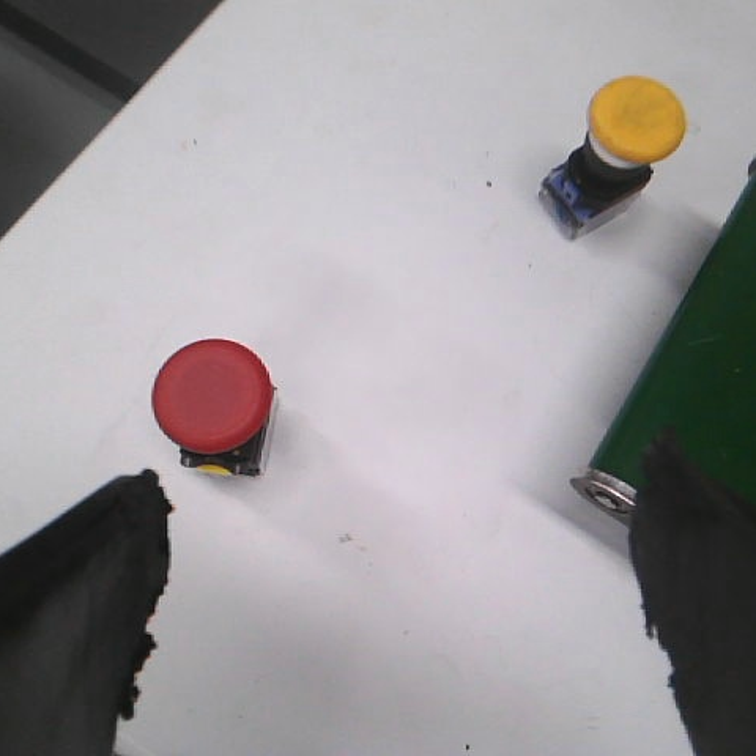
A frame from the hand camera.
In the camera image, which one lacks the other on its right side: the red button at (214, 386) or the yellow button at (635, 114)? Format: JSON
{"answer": "the yellow button"}
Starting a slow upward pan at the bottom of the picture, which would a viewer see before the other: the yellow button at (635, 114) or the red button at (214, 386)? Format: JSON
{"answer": "the red button"}
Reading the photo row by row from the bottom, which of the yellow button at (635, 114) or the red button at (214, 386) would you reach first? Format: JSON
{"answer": "the red button"}
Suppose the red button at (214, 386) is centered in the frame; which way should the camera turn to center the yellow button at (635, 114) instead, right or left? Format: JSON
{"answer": "right"}
